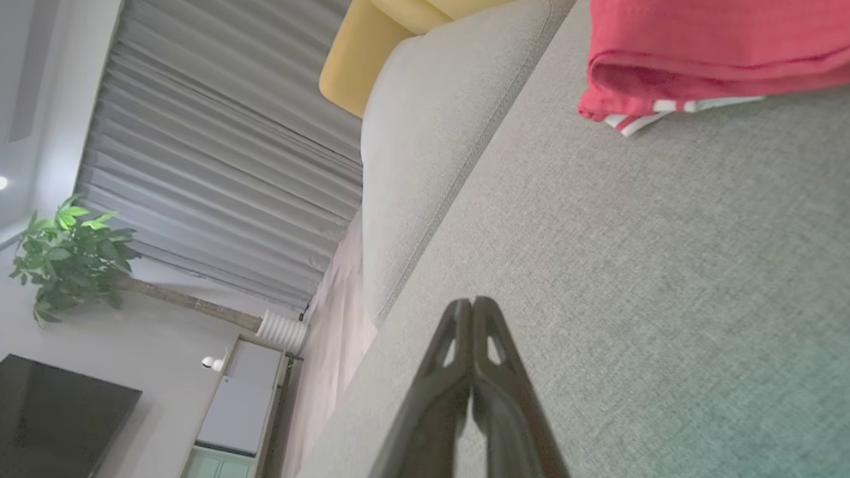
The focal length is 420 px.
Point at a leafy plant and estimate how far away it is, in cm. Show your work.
Location: (72, 259)
Opposite edges: (50, 322), (91, 219)
Span in pixels = sqrt((91 - 50)**2 + (322 - 219)**2) = 111 px
Physical span ~ 70.1 cm
Depth = focal length * physical span / span in pixels = 420 * 70.1 / 111 = 265.2 cm
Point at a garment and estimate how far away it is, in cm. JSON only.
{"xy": [738, 15], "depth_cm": 12.7}
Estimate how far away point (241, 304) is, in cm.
345.8
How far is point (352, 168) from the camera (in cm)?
347.1
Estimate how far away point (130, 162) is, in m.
3.13
